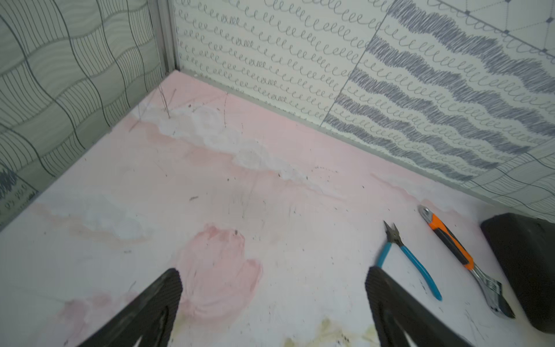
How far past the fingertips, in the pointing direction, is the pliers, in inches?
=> 7.7 inches
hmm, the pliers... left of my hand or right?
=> right
